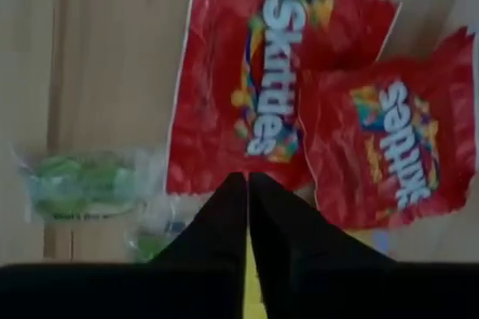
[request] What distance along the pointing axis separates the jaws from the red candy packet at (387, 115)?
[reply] 20 mm.
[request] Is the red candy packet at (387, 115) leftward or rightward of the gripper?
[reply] Right.
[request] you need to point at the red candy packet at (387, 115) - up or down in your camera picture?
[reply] Up.
